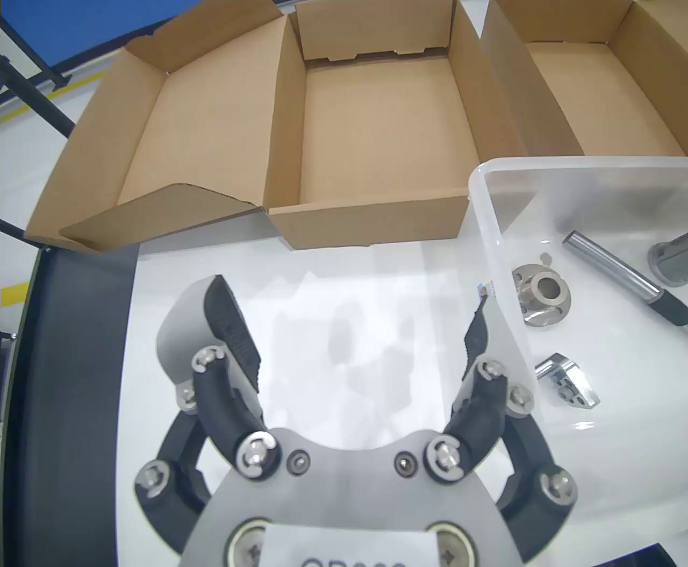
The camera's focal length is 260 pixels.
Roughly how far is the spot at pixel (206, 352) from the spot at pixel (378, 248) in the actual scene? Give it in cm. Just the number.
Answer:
19
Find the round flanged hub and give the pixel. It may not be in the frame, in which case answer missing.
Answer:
(541, 293)
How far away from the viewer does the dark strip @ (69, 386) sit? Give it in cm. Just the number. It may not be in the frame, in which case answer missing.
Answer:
25
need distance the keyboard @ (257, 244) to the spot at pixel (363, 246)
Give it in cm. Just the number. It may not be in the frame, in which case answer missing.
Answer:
missing
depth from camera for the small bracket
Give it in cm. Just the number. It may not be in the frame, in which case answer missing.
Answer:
18
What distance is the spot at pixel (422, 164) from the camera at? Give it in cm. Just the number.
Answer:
27
